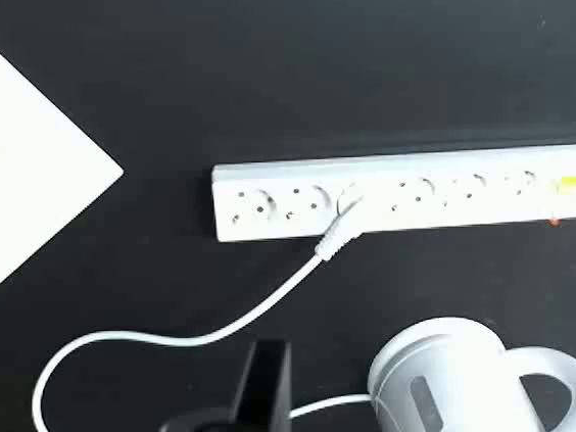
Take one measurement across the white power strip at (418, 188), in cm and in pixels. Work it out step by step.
Physical span ≈ 5.9 cm
Endpoints: (417, 153), (421, 228)
Apparent span = √((421 − 417)² + (228 − 153)²) = 75 px
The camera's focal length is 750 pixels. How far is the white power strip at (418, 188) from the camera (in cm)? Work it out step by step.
Depth = focal length × physical span ÷ apparent span = 750 × 5.9 ÷ 75 = 59.0 cm
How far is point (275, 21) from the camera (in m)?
0.539
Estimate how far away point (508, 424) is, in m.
0.566
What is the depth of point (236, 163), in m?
0.586
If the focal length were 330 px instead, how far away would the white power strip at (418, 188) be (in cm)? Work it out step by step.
Depth = focal length × physical span ÷ apparent span = 330 × 5.9 ÷ 75 = 26.0 cm
